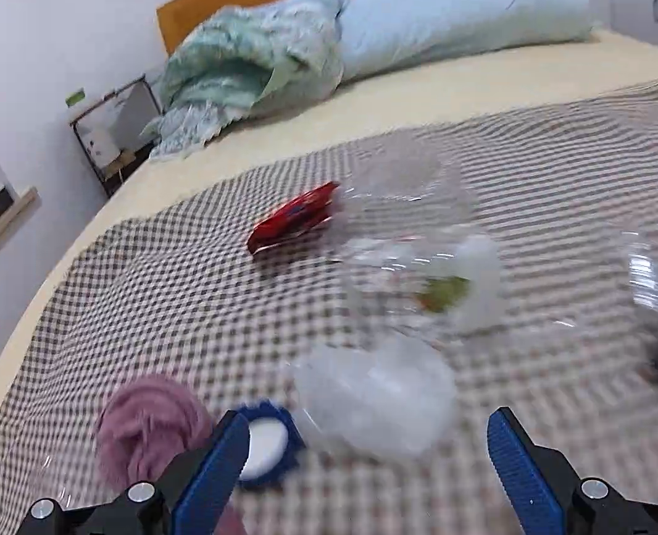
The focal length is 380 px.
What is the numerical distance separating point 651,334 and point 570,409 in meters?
0.083

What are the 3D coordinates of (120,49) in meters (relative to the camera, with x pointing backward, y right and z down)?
(-1.405, -1.015, -1.065)

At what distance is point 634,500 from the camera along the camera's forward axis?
0.110m

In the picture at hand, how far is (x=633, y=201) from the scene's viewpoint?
0.882ft

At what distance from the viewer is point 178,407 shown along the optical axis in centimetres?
19.5

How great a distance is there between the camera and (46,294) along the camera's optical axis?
582 millimetres

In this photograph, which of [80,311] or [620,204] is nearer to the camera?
[620,204]

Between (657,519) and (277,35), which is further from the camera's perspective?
(277,35)

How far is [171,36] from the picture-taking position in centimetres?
137.9

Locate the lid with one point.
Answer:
[267, 442]

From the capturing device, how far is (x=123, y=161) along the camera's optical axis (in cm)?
150.3

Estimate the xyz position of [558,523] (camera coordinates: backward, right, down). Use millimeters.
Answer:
(-55, 47, 52)

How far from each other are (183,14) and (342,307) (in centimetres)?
171.6

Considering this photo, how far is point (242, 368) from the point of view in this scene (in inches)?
10.30

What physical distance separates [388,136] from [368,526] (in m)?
0.503

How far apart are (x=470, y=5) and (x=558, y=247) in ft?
3.042

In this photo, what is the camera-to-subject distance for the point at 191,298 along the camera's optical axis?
35.7 centimetres

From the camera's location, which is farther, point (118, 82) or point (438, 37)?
point (118, 82)
